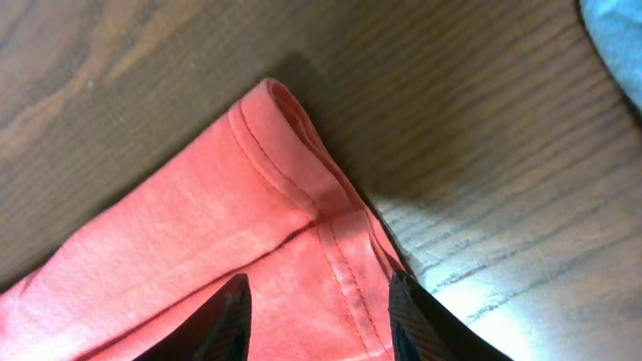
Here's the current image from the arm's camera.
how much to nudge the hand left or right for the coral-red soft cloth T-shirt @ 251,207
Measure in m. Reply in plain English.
The off-center distance of the coral-red soft cloth T-shirt @ 251,207 from the gripper centerline is 0.03 m to the left.

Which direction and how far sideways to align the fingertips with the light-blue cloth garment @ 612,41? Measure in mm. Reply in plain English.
Taken left-right from the claw, the light-blue cloth garment @ 612,41 is located 86 mm to the right.

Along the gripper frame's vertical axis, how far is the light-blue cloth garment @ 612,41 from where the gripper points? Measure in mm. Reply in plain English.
The TCP, moving up or down in the gripper's own frame to center on the light-blue cloth garment @ 612,41, needs to go 68 mm up.

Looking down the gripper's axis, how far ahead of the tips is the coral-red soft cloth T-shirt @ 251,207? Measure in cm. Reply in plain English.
Only counting the approach direction, the coral-red soft cloth T-shirt @ 251,207 is forward of the fingertip plane by 4 cm.

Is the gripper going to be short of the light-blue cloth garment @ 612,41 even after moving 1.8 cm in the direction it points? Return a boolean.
true

